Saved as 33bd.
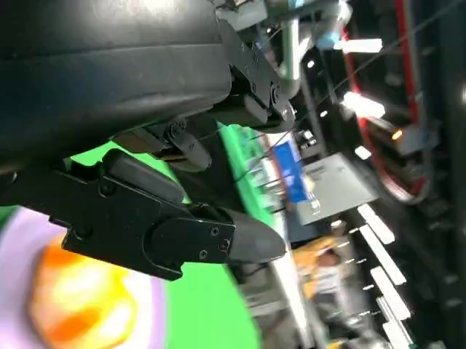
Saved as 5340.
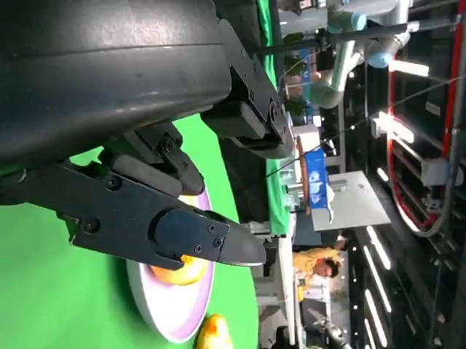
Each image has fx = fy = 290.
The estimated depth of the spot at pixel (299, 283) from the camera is 3.02 m.
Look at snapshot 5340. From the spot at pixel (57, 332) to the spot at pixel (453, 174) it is 5.16 m.
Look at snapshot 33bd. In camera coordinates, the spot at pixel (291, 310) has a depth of 1.22 m.
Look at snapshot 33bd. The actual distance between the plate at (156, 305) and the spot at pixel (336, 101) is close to 6.14 m.
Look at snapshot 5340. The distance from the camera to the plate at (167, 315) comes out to 0.29 m.
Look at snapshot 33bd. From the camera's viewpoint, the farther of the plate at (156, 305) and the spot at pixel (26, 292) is the plate at (156, 305).
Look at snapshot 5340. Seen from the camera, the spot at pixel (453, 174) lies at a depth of 4.15 m.
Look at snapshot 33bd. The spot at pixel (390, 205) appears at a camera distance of 5.55 m.
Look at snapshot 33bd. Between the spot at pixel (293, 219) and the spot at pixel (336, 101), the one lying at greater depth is the spot at pixel (336, 101).
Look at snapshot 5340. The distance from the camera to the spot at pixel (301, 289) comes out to 2.97 m.
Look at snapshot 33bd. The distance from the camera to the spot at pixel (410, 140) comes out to 4.47 m.
